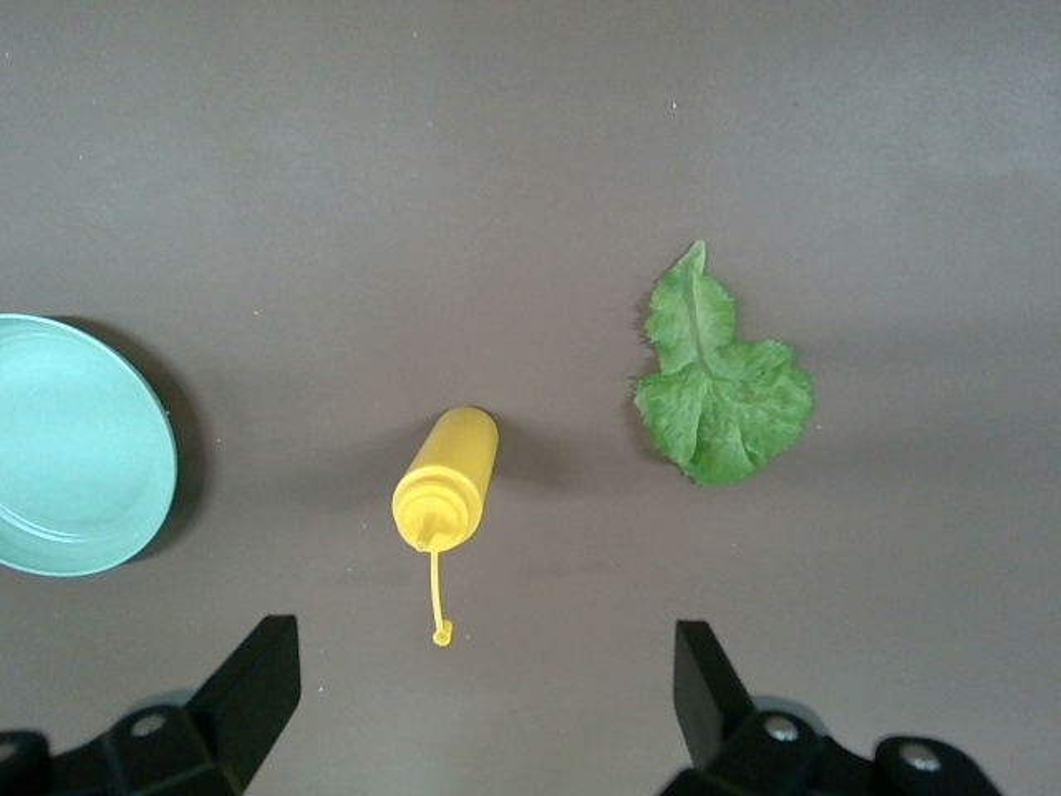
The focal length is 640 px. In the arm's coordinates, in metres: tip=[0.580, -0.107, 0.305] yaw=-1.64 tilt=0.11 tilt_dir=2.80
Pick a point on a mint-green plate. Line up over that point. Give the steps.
Mint-green plate: pixel (87, 435)
Going straight down, the gripper lands at: (528, 388)
Error right in the image ~ -0.330 m
Error up in the image ~ -0.033 m
Image right, in the arm's axes = (cos(yaw), sin(yaw)) = (cos(-1.64), sin(-1.64)) = (-0.069, -0.998)
Image up, in the arm's axes = (-sin(yaw), cos(yaw)) = (0.998, -0.069)
Move = error right * image right + error up * image up = -0.330 * (-0.069, -0.998) + (-0.033) * (0.998, -0.069) = (-0.010, 0.332) m
New position = tip + move = (0.580, -0.107) + (-0.010, 0.332) = (0.570, 0.225) m
Distance to move = sqrt((-0.010)**2 + 0.332**2) = 0.332 m
Lined up already (within 0.02 m)? 0.332 >= 0.02, so no
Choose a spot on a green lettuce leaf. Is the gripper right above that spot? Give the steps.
Green lettuce leaf: pixel (726, 402)
Going straight down, the gripper lands at: (528, 388)
Error right in the image ~ 0.141 m
Error up in the image ~ -0.008 m
Image right, in the arm's axes = (cos(yaw), sin(yaw)) = (cos(-1.64), sin(-1.64)) = (-0.069, -0.998)
Image up, in the arm's axes = (-sin(yaw), cos(yaw)) = (0.998, -0.069)
Move = error right * image right + error up * image up = 0.141 * (-0.069, -0.998) + (-0.008) * (0.998, -0.069) = (-0.018, -0.140) m
New position = tip + move = (0.580, -0.107) + (-0.018, -0.140) = (0.562, -0.247) m
Distance to move = sqrt((-0.018)**2 + (-0.140)**2) = 0.141 m
Lined up (within 0.02 m)? 0.141 >= 0.02, so no
